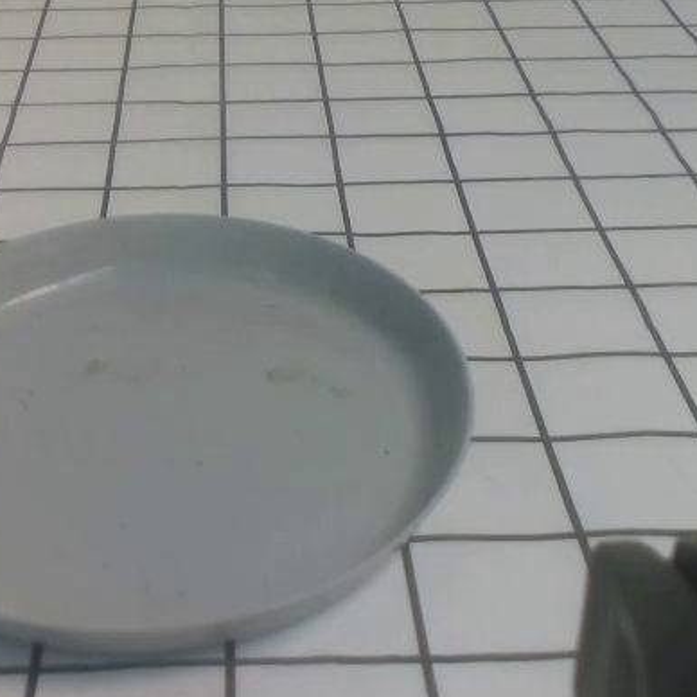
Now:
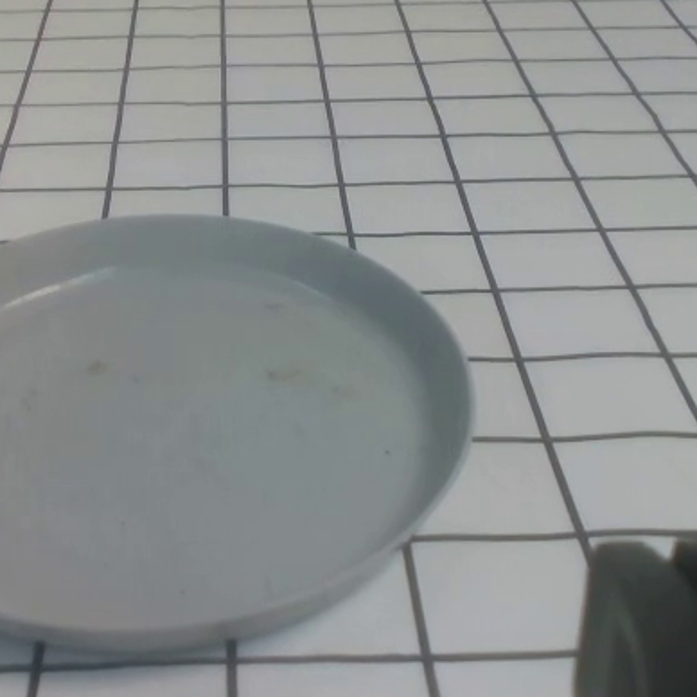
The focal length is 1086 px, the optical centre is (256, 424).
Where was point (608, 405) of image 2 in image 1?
[607, 404]
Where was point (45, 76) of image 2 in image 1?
[43, 75]
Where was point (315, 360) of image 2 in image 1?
[313, 359]
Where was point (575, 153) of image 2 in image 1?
[574, 152]
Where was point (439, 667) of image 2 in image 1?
[438, 668]
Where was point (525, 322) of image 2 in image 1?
[524, 321]
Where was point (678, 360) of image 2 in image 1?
[677, 359]
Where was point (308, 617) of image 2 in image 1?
[306, 617]
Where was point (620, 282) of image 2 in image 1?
[619, 282]
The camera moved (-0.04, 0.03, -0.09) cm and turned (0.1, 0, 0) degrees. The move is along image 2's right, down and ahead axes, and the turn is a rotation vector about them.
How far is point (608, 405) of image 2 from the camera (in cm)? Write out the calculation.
Same point in image 1: (607, 404)
Lens distortion: small
Corrected for the turn = (607, 404) rotated by (-0.1, 0, 0) degrees = (607, 406)
Parallax in x = 607 − 608 = -1 px, too small to triangulate
Estimated depth ≈ 35.3 cm
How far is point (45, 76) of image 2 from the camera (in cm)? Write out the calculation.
Same point in image 1: (43, 75)
Lens distortion: small
Corrected for the turn = (43, 75) rotated by (-0.1, 0, 0) degrees = (43, 77)
Parallax in x = 43 − 45 = -2 px, too small to triangulate
Estimated depth ≈ 54.1 cm
